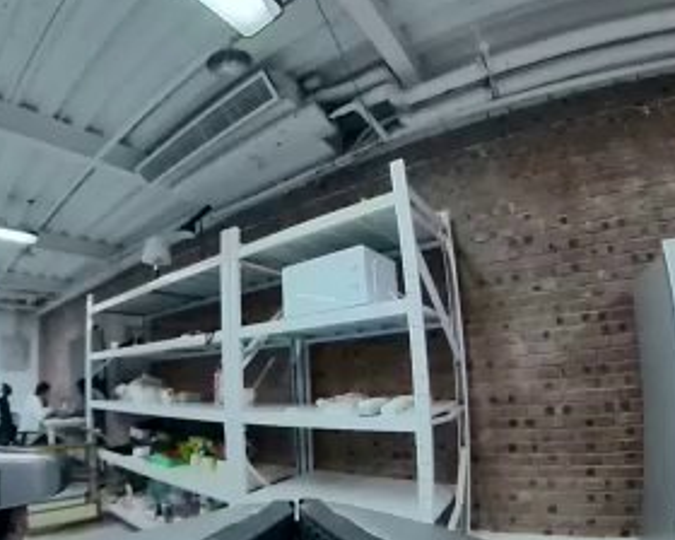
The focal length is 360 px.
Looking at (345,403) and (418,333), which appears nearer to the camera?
(418,333)

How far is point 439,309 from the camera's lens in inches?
62.01

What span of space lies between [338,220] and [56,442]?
4138 millimetres

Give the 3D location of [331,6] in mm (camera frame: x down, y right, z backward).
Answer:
(-1324, -1, -1664)

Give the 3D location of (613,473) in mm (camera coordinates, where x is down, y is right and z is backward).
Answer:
(864, 1289, -1307)

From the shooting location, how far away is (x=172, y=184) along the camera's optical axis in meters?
2.54

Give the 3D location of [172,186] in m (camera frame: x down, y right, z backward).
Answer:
(-0.648, -1.209, -2.537)

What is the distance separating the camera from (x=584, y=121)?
5.650ft

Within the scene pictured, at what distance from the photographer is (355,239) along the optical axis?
180.7cm

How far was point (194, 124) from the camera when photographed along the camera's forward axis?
208.9 cm

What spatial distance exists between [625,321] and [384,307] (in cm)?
115.0

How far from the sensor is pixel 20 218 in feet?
10.31

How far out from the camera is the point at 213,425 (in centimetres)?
255.8

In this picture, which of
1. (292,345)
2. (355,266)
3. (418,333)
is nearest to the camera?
(418,333)

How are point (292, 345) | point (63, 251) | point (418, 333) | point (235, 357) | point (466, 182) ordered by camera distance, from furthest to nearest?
point (63, 251), point (292, 345), point (466, 182), point (235, 357), point (418, 333)

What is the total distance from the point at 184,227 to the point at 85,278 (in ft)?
11.57

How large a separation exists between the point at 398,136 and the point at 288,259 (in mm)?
954

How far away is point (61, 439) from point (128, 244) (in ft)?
8.34

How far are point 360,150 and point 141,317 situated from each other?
8.811 ft

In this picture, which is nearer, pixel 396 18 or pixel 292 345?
pixel 396 18

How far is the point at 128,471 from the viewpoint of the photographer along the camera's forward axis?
2.42m

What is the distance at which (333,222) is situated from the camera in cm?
158.5

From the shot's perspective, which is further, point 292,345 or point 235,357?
point 292,345
